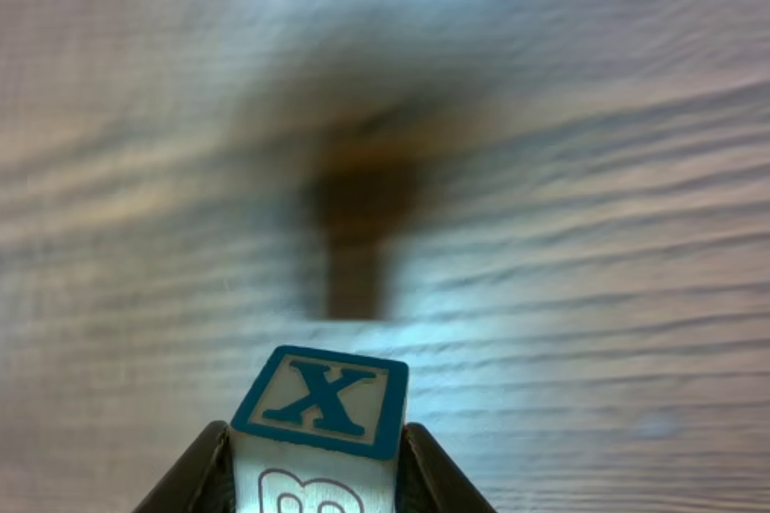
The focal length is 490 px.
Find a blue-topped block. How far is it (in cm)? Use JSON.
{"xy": [324, 401], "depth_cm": 8.7}
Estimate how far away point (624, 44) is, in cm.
10.4
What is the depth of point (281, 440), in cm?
7.9
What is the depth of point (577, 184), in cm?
11.7
